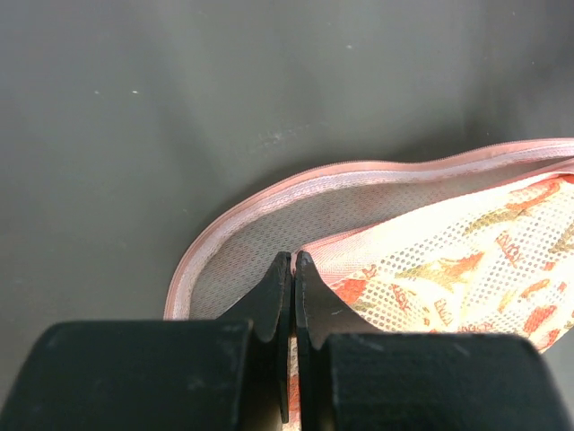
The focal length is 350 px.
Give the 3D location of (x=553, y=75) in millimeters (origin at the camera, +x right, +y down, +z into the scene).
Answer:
(197, -105, 260)

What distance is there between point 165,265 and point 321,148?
9.9 centimetres

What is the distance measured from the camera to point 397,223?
0.534 ft

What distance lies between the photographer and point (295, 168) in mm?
185

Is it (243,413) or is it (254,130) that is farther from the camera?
(254,130)

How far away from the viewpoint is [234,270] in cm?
17.5

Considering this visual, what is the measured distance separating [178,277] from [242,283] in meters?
0.03

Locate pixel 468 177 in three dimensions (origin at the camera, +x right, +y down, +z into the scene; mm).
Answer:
(95, -21, 186)

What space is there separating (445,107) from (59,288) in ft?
0.76

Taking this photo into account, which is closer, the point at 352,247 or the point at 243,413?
the point at 243,413

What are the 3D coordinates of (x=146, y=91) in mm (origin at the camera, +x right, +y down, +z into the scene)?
(-62, -54, 150)

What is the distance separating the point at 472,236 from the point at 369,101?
0.09 meters

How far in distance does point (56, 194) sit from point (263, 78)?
0.344 ft

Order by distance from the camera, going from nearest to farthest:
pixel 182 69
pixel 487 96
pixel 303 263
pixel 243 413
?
pixel 243 413 < pixel 303 263 < pixel 182 69 < pixel 487 96

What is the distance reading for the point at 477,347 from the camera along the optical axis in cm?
3.2

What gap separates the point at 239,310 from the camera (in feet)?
0.28

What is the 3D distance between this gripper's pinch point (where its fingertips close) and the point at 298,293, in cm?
5.0

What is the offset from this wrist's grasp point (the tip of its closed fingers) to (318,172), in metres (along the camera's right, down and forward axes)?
(0.013, -0.041, 0.030)

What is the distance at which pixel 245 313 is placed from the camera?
0.08 metres

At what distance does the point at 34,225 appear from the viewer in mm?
141

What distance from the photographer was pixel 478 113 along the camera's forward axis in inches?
9.20

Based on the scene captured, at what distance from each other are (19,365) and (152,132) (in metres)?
0.11

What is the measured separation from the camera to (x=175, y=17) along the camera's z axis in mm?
150

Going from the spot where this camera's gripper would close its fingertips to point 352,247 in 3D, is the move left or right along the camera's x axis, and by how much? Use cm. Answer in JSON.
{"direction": "right", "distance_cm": 2.7}

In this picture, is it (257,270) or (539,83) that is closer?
(257,270)

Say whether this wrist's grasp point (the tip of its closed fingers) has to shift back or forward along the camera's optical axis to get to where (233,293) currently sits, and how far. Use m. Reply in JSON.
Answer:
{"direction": "forward", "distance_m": 0.026}

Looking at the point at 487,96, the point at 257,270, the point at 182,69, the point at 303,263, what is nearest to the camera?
the point at 303,263
